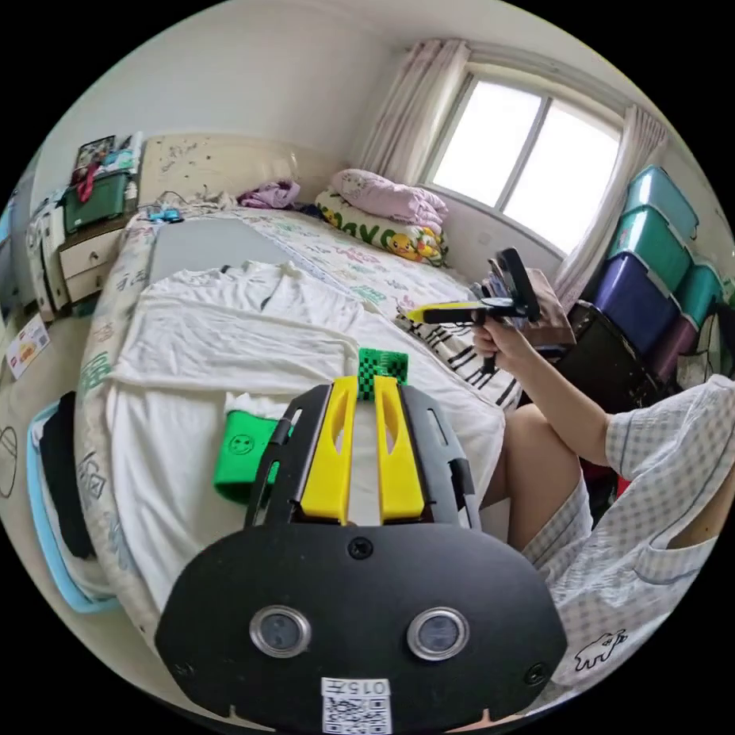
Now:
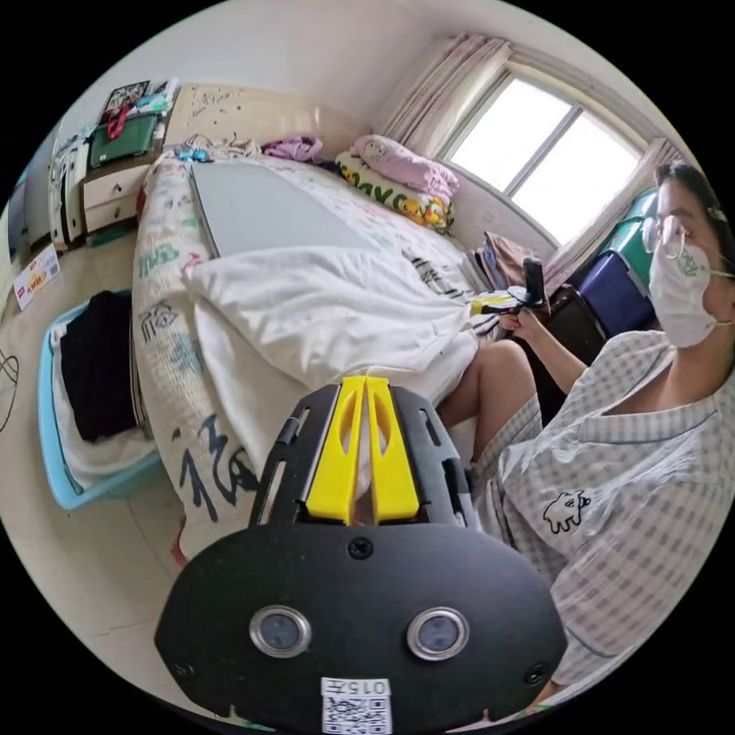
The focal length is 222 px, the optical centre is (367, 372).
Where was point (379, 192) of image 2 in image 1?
[364, 231]
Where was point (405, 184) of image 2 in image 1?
[391, 217]
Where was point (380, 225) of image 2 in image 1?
[367, 272]
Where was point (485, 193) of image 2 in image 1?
[476, 213]
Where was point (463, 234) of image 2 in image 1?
[461, 262]
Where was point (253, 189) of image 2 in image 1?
[214, 253]
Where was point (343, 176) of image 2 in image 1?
[325, 219]
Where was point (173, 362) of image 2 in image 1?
[110, 552]
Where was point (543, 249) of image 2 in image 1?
[549, 263]
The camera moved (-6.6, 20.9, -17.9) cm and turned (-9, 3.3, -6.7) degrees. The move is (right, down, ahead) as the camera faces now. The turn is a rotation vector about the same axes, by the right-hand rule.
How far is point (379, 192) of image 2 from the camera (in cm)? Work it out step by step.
Same point in image 1: (364, 231)
Lens distortion: too large to triangulate
Depth by eye ≈ 171.3 cm
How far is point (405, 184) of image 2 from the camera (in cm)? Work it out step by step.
Same point in image 1: (391, 217)
Lens distortion: too large to triangulate
Depth by eye ≈ 159.4 cm
